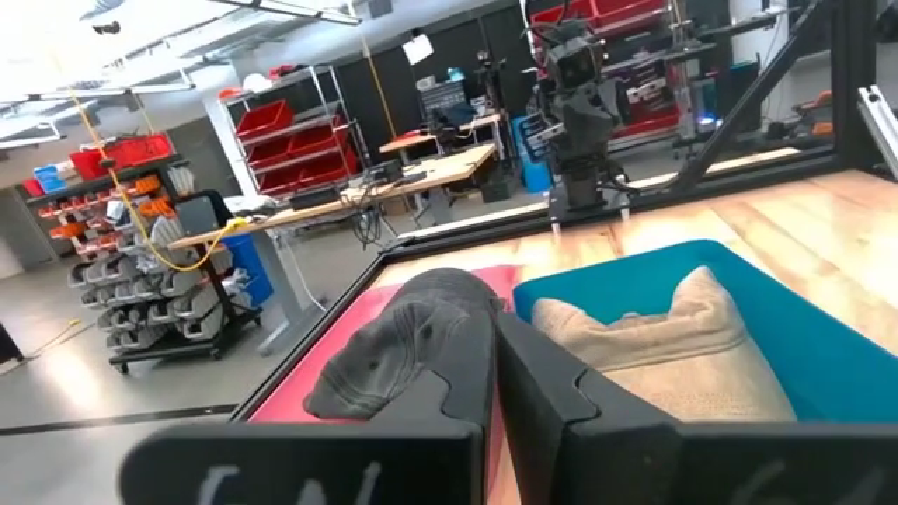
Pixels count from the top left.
Operator: Moving sideways, through which edge could the bin seen at column 834, row 369 leave the frame only after the longer trip: right or left?
Robot: left
Operator: For someone facing the lens head-on, which arm, right or left, could reach the bin seen at column 834, row 369 without crossing their body?
Robot: left
